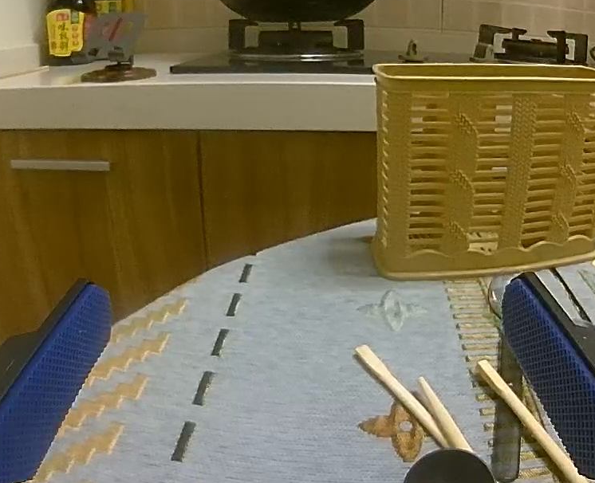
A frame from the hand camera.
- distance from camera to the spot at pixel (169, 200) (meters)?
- That's 0.552 m.
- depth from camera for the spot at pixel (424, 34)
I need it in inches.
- The camera is 38.8 in from the spot at pixel (424, 34).
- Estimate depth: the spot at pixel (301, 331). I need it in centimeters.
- Looks like 29.9 cm.
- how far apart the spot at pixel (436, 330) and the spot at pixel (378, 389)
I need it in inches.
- I'd say 2.5 in.
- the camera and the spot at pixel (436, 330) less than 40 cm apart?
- yep
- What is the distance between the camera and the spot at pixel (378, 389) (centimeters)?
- Roughly 25.1 cm from the viewpoint.
